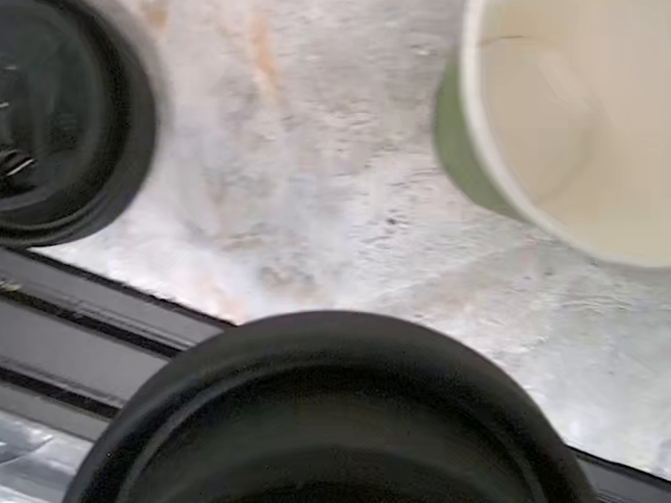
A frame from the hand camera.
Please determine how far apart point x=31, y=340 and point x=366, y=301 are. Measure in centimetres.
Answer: 13.3 centimetres
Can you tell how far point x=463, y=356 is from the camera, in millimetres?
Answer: 94 millimetres
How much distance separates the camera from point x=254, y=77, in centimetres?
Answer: 25.2 centimetres
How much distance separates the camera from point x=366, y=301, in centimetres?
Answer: 26.0 centimetres
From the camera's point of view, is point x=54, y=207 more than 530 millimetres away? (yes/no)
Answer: no
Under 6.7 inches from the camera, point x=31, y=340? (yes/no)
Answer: no
